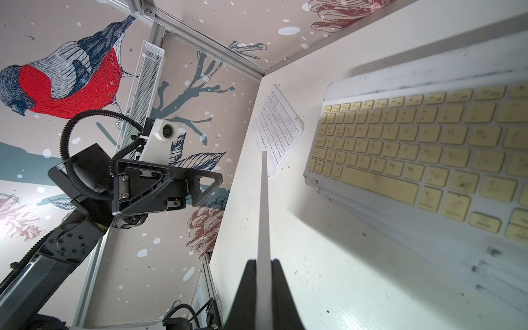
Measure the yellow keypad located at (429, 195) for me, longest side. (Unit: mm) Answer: The estimated length of the yellow keypad located at (429, 195) is 19mm.
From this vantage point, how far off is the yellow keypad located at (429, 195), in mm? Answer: In camera coordinates, the yellow keypad located at (429, 195) has a depth of 160mm.
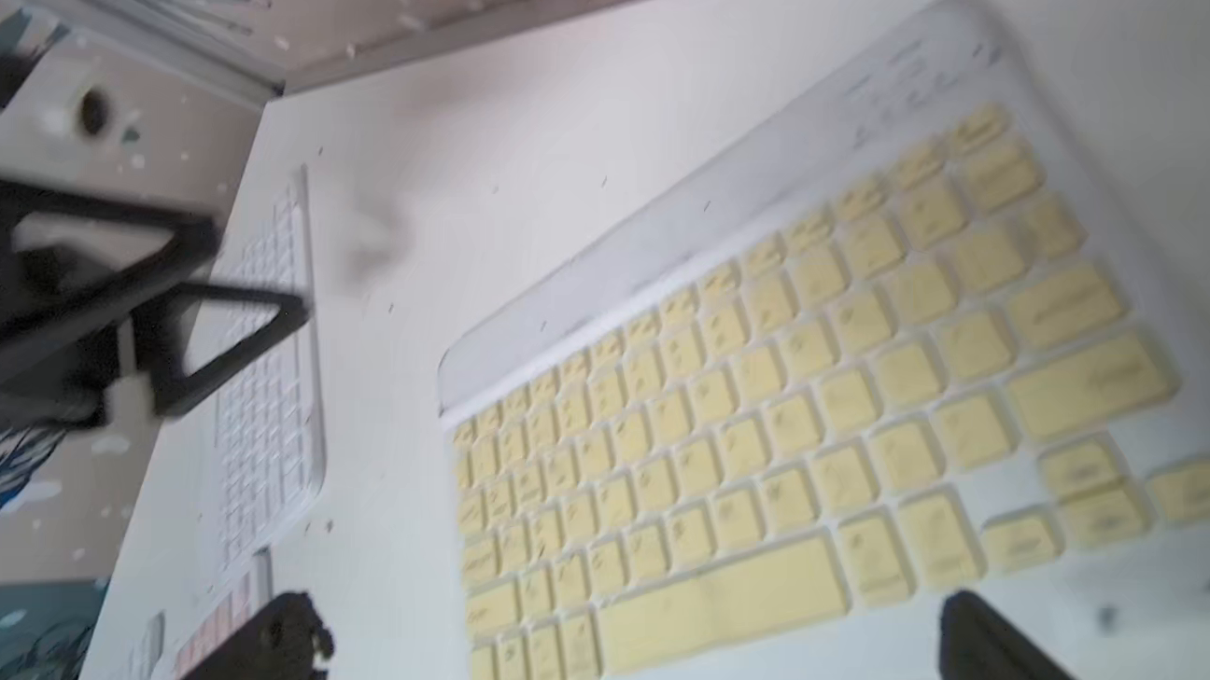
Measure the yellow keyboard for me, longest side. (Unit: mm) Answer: The estimated length of the yellow keyboard is 234mm.
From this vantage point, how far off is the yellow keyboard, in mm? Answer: In camera coordinates, the yellow keyboard has a depth of 188mm.
